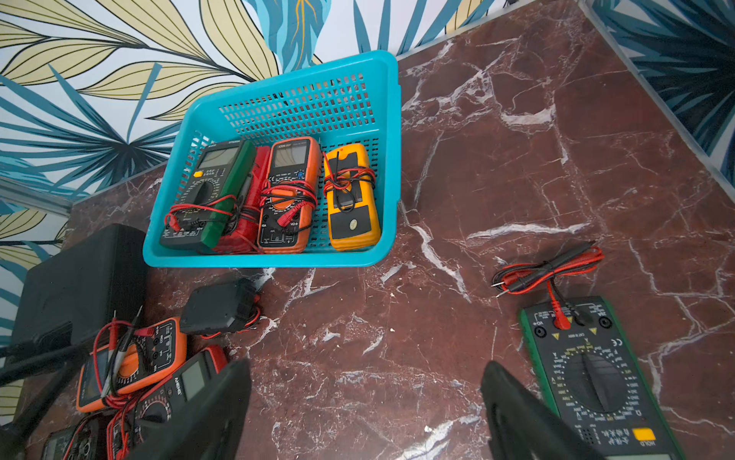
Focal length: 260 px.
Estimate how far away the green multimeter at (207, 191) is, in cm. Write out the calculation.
Real span ≈ 16.9 cm
Edge pixels: (182, 249), (231, 140)
Span in pixels = √((231 - 182)² + (249 - 140)²) = 120 px
Depth = focal length × real span / span in pixels = 260 × 16.9 / 120 = 36.6 cm
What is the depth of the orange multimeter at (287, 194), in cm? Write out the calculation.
Real span ≈ 8.3 cm
Edge pixels: (262, 192), (316, 198)
Span in pixels = √((316 - 262)² + (198 - 192)²) = 54 px
Depth = focal length × real span / span in pixels = 260 × 8.3 / 54 = 40.0 cm
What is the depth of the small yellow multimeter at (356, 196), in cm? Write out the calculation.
Real span ≈ 6.6 cm
Edge pixels: (327, 199), (373, 195)
Span in pixels = √((373 - 327)² + (199 - 195)²) = 46 px
Depth = focal length × real span / span in pixels = 260 × 6.6 / 46 = 37.3 cm
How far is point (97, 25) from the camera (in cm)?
37.6
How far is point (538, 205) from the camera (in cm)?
31.8
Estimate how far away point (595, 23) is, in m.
0.370
